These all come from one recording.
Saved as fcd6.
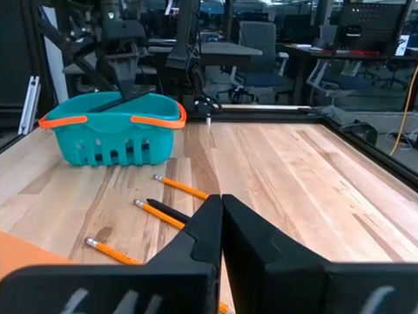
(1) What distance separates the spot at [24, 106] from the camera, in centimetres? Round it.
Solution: 63 cm.
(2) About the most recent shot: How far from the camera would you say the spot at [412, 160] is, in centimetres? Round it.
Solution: 272 cm.
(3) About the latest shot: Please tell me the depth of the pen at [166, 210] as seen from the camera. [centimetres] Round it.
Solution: 38 cm.
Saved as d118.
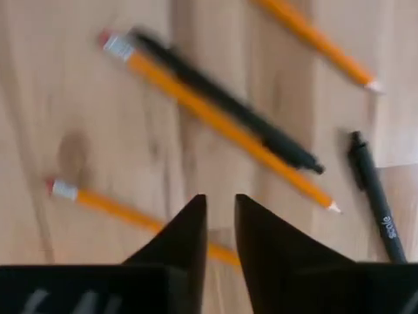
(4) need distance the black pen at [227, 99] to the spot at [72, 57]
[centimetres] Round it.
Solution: 9 cm.
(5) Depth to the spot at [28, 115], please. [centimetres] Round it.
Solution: 16 cm.
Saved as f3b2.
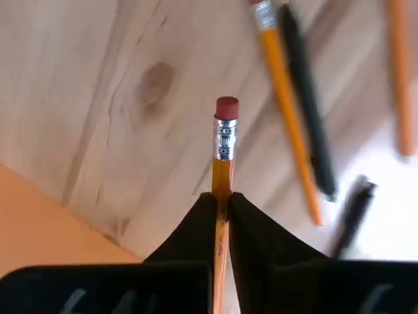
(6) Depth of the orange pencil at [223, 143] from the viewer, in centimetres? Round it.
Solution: 9 cm.
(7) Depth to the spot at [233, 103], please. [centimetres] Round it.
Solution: 9 cm.
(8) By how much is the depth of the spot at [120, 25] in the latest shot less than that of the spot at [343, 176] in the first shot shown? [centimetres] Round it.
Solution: 36 cm.
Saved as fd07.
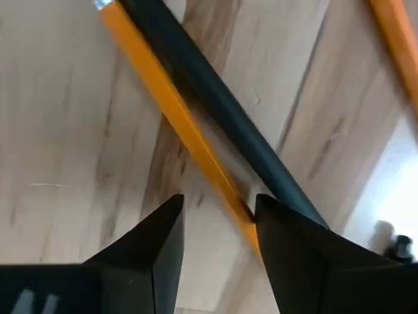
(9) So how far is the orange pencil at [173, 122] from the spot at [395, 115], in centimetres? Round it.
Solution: 8 cm.
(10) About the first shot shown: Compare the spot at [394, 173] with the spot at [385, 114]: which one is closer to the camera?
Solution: The spot at [394, 173].
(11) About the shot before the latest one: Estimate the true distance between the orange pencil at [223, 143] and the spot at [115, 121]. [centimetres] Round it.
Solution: 10 cm.
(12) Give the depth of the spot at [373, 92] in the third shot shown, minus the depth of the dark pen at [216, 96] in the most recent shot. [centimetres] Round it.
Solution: 10 cm.
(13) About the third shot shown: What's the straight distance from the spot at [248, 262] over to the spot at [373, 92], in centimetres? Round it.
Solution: 17 cm.
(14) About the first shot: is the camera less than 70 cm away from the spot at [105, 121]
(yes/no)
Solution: Yes.
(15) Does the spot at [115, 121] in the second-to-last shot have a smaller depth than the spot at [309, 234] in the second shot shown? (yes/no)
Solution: Yes.
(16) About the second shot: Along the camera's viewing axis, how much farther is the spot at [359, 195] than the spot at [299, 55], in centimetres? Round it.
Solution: 3 cm.
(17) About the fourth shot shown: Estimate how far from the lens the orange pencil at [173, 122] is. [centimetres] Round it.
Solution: 10 cm.
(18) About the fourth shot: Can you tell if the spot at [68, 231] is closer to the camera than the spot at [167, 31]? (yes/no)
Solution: No.
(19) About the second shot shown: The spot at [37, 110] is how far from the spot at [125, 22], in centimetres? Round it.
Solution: 7 cm.
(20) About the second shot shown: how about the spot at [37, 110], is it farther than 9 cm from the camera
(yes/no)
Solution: Yes.
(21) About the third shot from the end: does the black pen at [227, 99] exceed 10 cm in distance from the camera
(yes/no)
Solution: Yes.
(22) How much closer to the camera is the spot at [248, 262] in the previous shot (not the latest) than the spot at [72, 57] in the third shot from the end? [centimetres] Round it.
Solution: 8 cm.
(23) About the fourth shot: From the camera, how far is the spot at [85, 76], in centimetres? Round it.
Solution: 9 cm.
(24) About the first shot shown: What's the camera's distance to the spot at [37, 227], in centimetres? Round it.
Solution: 34 cm.
